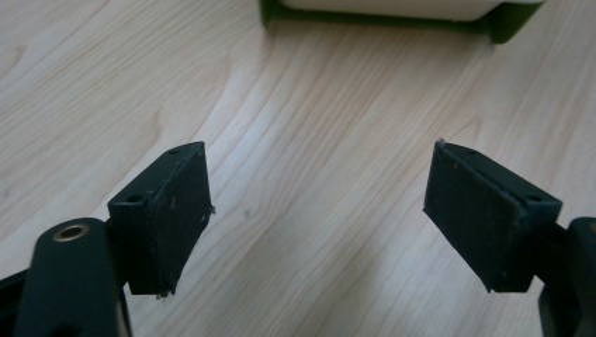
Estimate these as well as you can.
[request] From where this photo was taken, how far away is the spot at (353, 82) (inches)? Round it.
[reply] 7 inches.
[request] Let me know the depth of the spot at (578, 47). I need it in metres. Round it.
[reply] 0.19 metres.
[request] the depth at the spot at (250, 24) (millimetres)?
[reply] 186 millimetres.
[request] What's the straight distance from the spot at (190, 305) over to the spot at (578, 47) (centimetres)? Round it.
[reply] 26 centimetres.
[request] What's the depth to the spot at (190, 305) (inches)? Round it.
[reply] 5 inches.
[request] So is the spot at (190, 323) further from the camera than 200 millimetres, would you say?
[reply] No.
